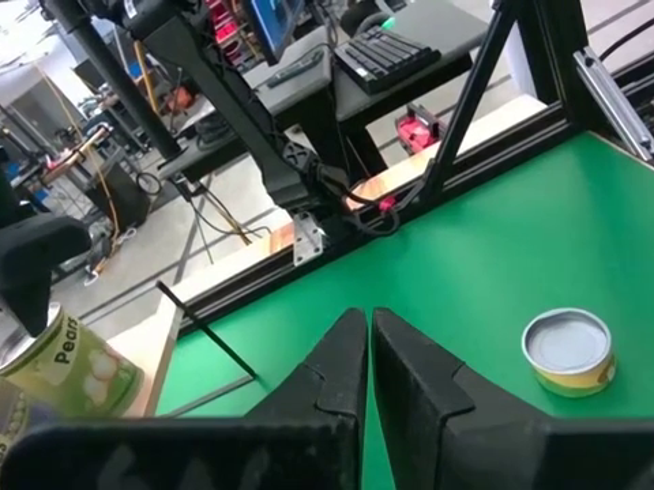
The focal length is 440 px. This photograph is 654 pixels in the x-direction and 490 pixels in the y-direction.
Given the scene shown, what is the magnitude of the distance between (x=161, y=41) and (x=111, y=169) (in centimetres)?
403.8

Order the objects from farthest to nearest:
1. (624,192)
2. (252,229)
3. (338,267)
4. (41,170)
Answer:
(41,170) → (252,229) → (338,267) → (624,192)

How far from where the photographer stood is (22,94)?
3763 mm

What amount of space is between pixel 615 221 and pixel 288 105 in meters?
0.659

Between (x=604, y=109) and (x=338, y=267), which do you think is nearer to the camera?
(x=604, y=109)

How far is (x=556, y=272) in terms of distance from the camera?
43.1 cm

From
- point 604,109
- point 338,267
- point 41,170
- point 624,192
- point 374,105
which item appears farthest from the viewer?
point 41,170

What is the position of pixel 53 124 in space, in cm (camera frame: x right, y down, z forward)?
(-244.3, -107.9, 392.9)

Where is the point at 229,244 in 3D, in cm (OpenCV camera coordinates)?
(-61.7, -0.4, 280.5)

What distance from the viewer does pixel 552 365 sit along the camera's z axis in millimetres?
341

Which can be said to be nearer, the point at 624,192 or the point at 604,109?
the point at 624,192

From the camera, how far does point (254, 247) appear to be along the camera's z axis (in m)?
0.791

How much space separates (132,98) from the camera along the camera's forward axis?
0.984m

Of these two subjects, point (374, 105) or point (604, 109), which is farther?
point (374, 105)

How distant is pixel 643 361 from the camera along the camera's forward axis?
1.085 ft

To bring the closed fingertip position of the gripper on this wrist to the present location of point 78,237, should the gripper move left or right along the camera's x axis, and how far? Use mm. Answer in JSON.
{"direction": "left", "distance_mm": 174}

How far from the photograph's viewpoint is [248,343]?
606 millimetres

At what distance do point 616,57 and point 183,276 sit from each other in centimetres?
258.3

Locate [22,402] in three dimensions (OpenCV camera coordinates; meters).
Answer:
(-0.260, 0.134, 0.372)

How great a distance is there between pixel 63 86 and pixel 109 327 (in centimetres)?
243.8

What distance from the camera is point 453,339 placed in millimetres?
437

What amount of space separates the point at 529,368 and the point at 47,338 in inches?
15.22

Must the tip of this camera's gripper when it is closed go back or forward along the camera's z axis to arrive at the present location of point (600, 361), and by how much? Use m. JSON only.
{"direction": "forward", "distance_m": 0.205}

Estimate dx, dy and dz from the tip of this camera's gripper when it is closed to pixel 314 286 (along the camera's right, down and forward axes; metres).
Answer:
(-0.028, 0.038, 0.514)

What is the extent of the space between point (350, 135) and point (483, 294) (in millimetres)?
575

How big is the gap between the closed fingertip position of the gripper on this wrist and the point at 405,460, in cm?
3.9

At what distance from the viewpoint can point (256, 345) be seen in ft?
1.944
